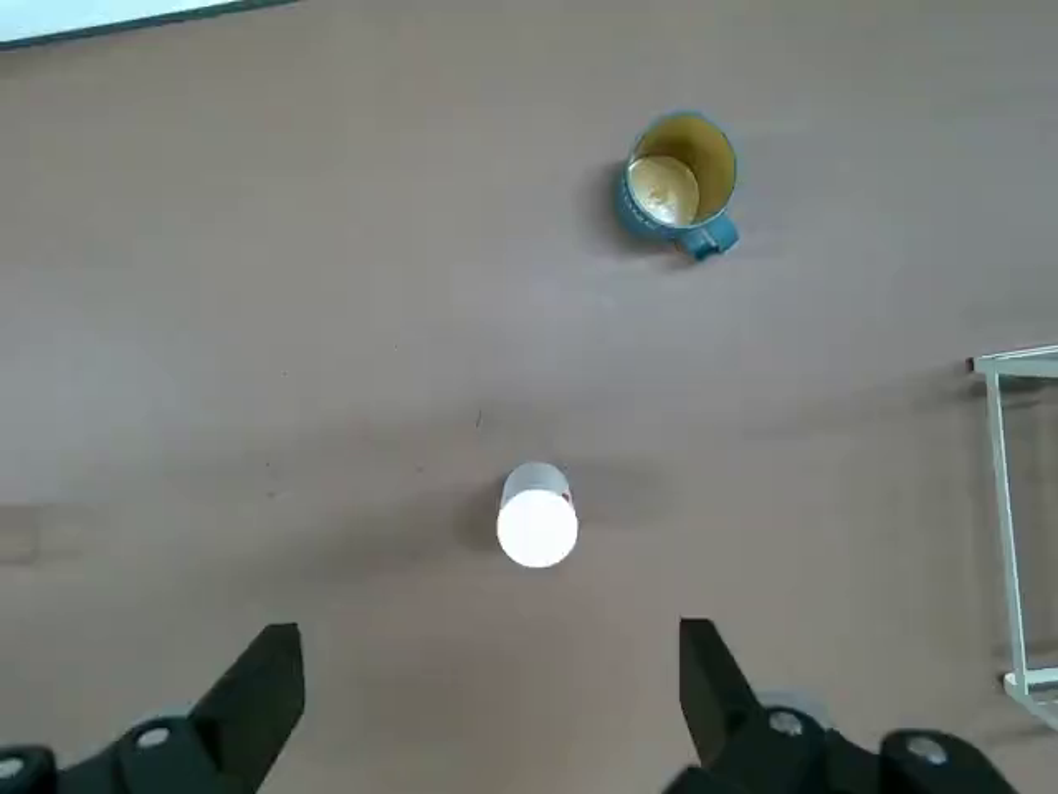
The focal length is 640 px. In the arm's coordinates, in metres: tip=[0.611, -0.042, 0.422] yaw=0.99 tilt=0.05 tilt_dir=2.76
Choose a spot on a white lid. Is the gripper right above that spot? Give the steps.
White lid: pixel (538, 520)
Spot straight below the gripper: (528, 432)
Offset right in the image ≈ 0.009 m
Offset up in the image ≈ -0.046 m
Image right, in the arm's axes = (cos(yaw), sin(yaw)) = (cos(0.99), sin(0.99)) = (0.549, 0.836)
Image up, in the arm's axes = (-sin(yaw), cos(yaw)) = (-0.836, 0.549)
Move = offset right × image right + offset up × image up = 0.009 × (0.549, 0.836) + (-0.046) × (-0.836, 0.549) = (0.043, -0.018) m
New position = tip + move = (0.611, -0.042) + (0.043, -0.018) = (0.654, -0.060) m
Length of the move = √(0.043² + (-0.018)²) = 0.047 m
Lined up (within 0.02 m)? 0.047 ≥ 0.02, so no
